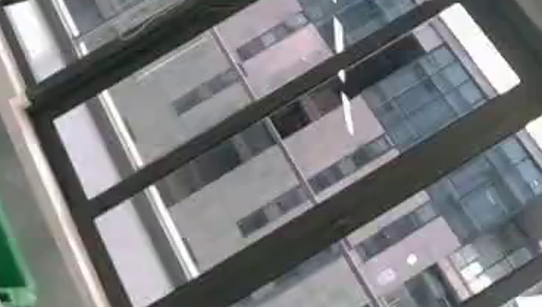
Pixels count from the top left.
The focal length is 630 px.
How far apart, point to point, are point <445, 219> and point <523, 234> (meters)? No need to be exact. 0.31 m
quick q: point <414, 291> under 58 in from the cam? no
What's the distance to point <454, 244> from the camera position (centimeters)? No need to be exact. 265 cm
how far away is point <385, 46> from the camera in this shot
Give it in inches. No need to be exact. 116 in
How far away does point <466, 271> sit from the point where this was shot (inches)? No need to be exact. 103 in
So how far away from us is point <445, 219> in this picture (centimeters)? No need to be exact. 268 cm
